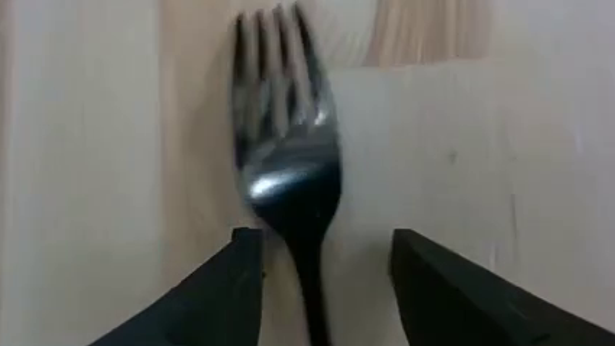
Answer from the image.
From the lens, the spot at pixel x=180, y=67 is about 12 centimetres away.
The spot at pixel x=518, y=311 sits 7 centimetres from the camera.
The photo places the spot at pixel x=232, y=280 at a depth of 8 centimetres.
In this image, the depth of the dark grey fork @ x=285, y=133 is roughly 11 centimetres.
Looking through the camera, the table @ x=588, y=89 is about 11 centimetres away.
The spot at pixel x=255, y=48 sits 11 centimetres from the camera.
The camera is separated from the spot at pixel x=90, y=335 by 11 centimetres.
